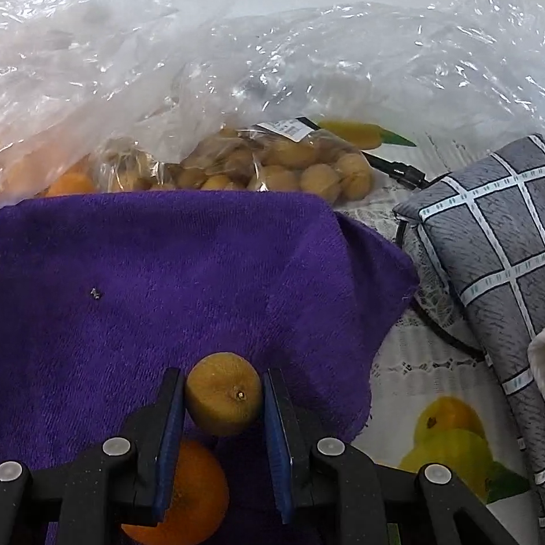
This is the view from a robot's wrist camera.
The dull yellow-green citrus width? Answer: 2.6cm
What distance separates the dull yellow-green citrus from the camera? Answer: 10.7cm
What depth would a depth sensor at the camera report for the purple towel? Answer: 16.9cm
